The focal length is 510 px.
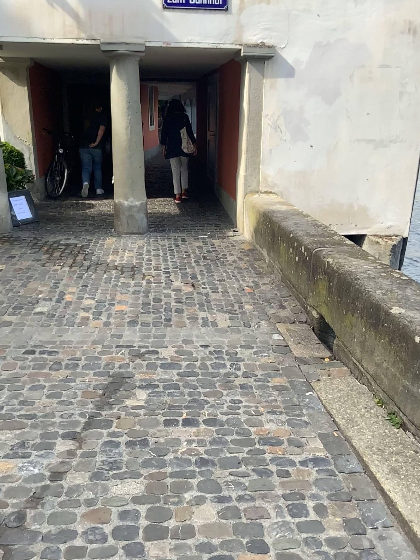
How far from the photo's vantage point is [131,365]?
3.30 meters

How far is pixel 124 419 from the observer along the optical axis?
2.71 m

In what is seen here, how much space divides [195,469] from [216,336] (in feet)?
4.93

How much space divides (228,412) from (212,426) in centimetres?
18

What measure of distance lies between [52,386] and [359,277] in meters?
2.02

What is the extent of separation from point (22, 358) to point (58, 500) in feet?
4.65

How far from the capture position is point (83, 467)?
232cm

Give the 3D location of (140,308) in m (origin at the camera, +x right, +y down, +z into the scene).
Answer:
(-0.57, 0.23, 4.20)

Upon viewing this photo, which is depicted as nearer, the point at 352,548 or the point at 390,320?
the point at 352,548

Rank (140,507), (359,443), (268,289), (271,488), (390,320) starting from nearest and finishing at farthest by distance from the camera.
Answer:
(140,507) → (271,488) → (359,443) → (390,320) → (268,289)

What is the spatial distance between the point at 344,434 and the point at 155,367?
1265mm

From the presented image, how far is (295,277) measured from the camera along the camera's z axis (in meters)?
4.60

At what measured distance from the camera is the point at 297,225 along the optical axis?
180 inches

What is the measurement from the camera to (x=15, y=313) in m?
4.08

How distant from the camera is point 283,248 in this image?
4.83 metres

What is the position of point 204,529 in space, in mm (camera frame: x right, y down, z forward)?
(-20, 987, 2003)

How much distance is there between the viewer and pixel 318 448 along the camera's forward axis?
254 centimetres

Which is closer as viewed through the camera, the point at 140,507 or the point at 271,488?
the point at 140,507

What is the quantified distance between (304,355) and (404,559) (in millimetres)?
1762

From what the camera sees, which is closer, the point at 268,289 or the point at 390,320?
the point at 390,320

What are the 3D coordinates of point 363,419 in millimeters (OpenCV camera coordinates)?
(845, 768, 2765)

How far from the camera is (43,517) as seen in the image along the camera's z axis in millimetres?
2028

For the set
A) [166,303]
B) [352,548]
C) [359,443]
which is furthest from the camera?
[166,303]
